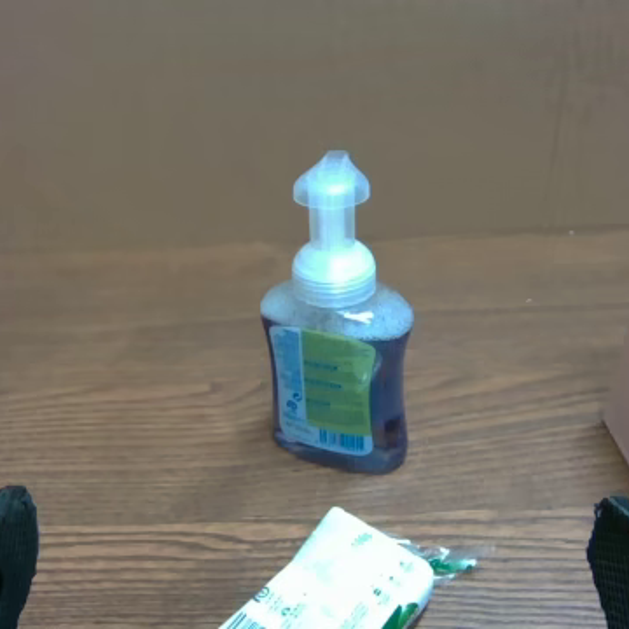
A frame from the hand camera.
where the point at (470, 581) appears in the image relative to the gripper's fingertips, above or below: below
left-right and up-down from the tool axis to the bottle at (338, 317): right: 0.4 inches, down: 2.0 inches
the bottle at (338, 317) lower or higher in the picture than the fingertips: higher
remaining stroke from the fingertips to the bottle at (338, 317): 7.1 inches
